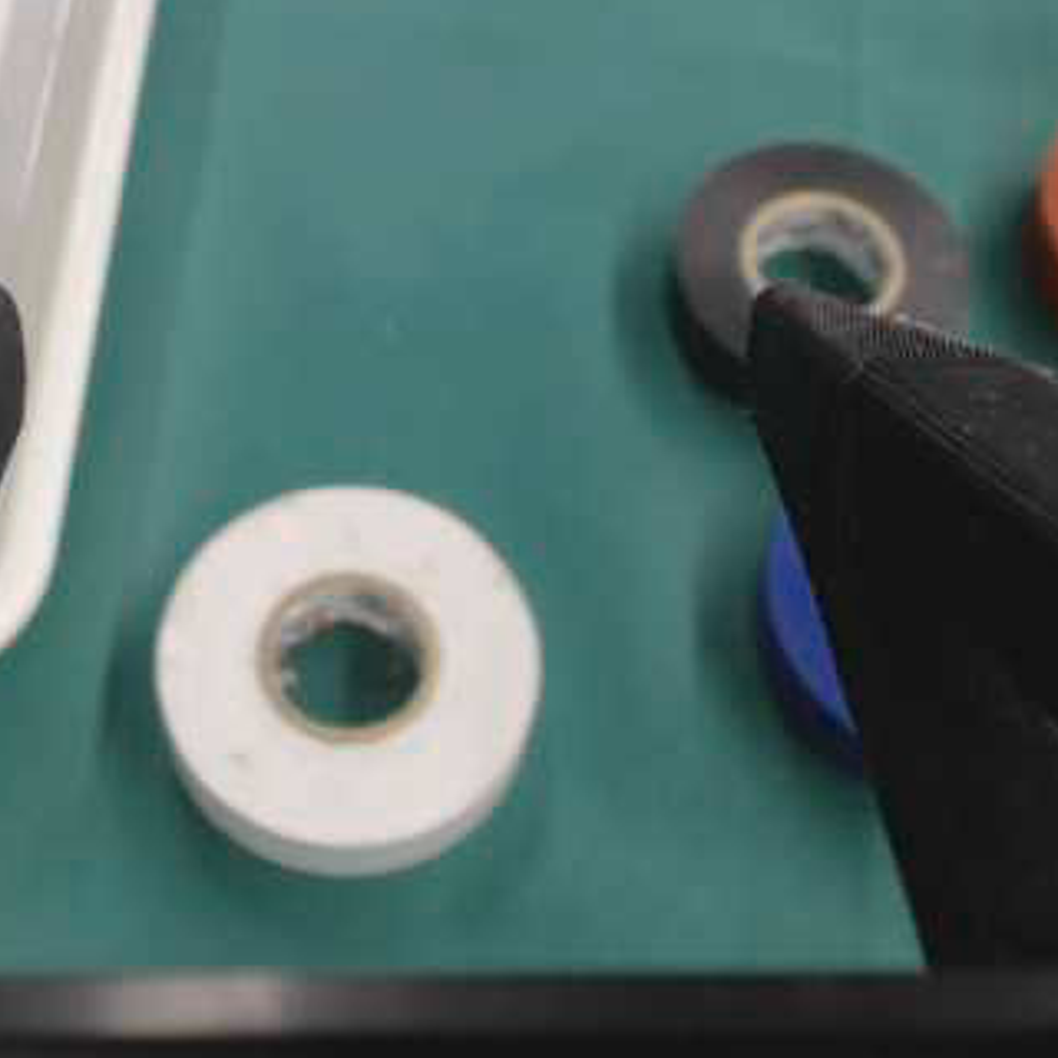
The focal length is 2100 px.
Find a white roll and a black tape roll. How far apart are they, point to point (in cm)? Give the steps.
White roll: at (325, 798), depth ≈ 40.2 cm
Black tape roll: at (831, 203), depth ≈ 48.2 cm
Gap in the image plane ≈ 16.3 cm
Depth gap = 48.2 - 40.2 = 8.0 cm
Distance = √(gap in the image plane² + depth gap²) = √(16.3² + 8.0²) = 18.2 cm
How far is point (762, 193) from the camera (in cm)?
48.3
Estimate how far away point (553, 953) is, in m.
0.404
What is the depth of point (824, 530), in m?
0.148
